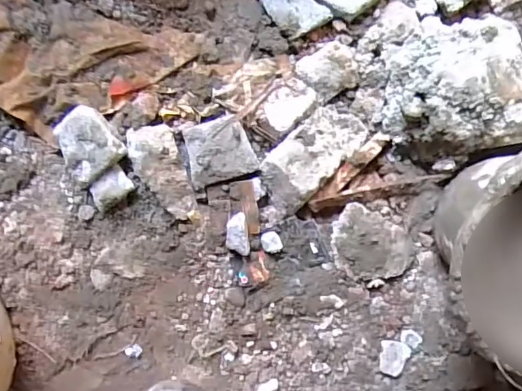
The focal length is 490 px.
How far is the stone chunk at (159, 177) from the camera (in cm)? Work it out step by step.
Edges: (144, 126), (176, 219)
Physical size ≈ 11.7 cm
Size in the image = √((176 − 144)² + (219 − 126)²) = 98 px
Distance from the camera = focal length × physical size / size in the image = 490 × 11.7 / 98 = 58.5 cm
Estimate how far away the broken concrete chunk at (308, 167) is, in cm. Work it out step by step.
Edges: (271, 203), (358, 117)
Physical size ≈ 15.2 cm
Size in the image = √((358 − 271)² + (203 − 117)²) = 122 px
Distance from the camera = focal length × physical size / size in the image = 490 × 15.2 / 122 = 61.0 cm
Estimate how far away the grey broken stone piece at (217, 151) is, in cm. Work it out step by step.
Edges: (190, 177), (256, 154)
Physical size ≈ 8.5 cm
Size in the image = √((256 − 190)² + (177 − 154)²) = 70 px
Distance from the camera = focal length × physical size / size in the image = 490 × 8.5 / 70 = 59.5 cm
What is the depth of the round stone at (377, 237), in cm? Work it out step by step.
Edges: (330, 242), (413, 242)
Physical size ≈ 10.5 cm
Size in the image = 413 − 330 = 83 px
Distance from the camera = focal length × physical size / size in the image = 490 × 10.5 / 83 = 62.0 cm
